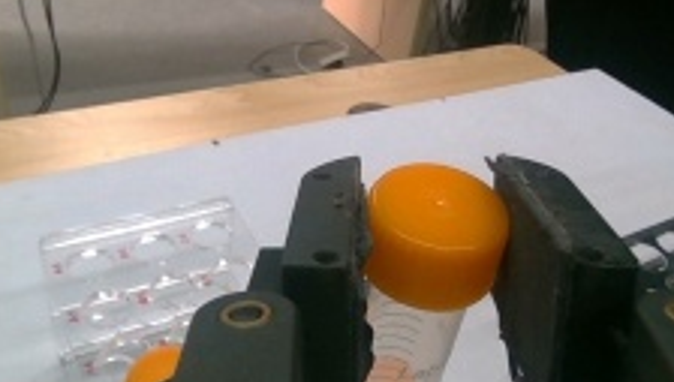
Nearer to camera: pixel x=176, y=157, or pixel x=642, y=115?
pixel x=176, y=157
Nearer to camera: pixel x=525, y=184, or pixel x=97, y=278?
pixel x=525, y=184
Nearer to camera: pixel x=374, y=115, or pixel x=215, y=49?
pixel x=374, y=115
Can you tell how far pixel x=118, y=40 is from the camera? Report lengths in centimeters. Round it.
199
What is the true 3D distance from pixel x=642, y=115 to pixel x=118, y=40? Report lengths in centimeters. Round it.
174
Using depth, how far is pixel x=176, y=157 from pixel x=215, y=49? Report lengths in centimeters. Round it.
168
